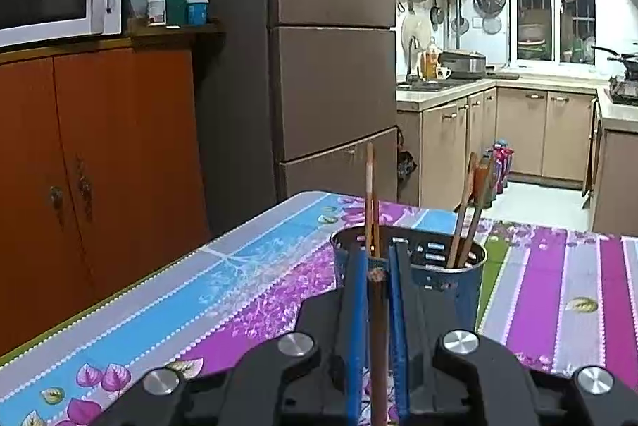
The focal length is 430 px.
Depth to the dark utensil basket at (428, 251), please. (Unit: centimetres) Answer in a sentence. From the viewpoint of this photo, the dark utensil basket at (428, 251) is 44.2cm away.
